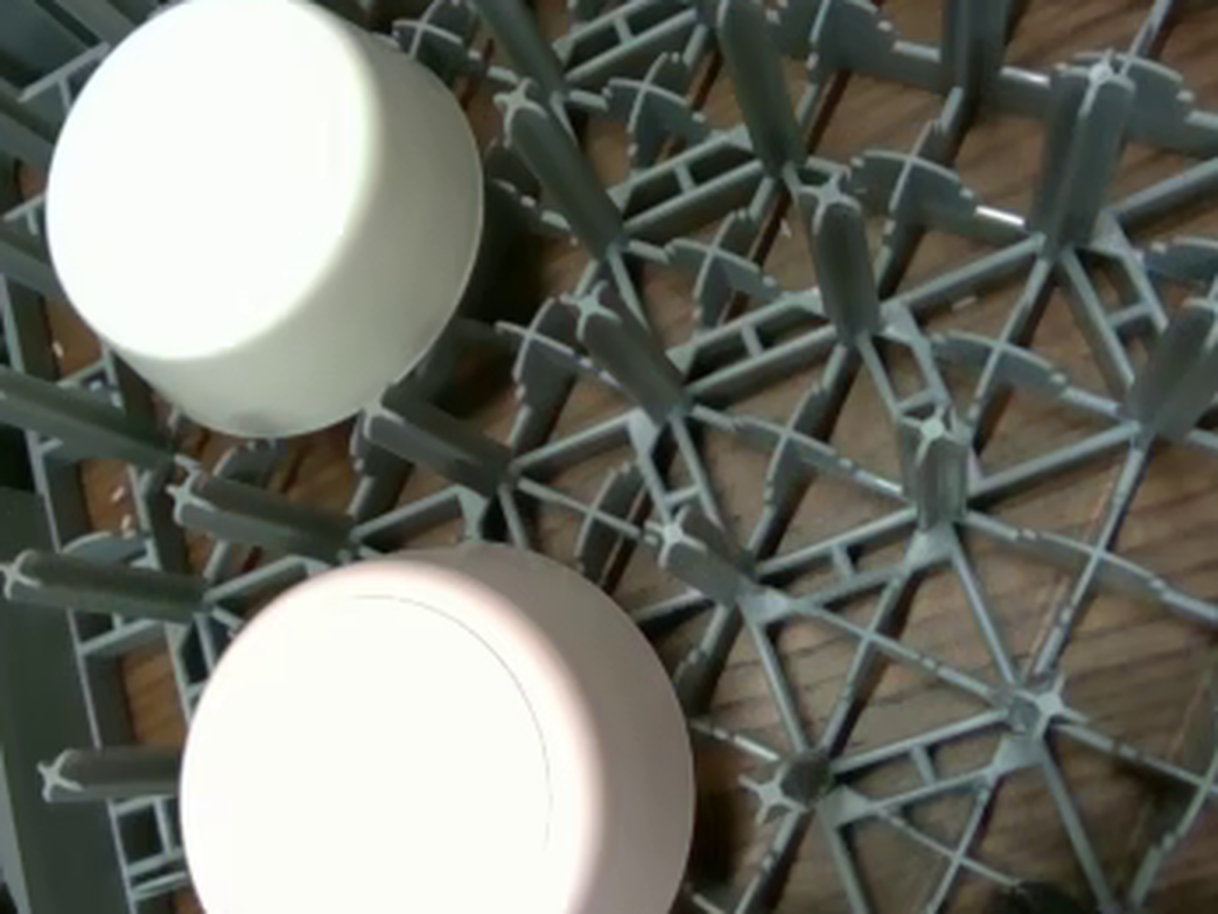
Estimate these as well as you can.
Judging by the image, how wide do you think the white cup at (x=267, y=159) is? 11.0 cm
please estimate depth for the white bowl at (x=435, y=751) 22.7 cm
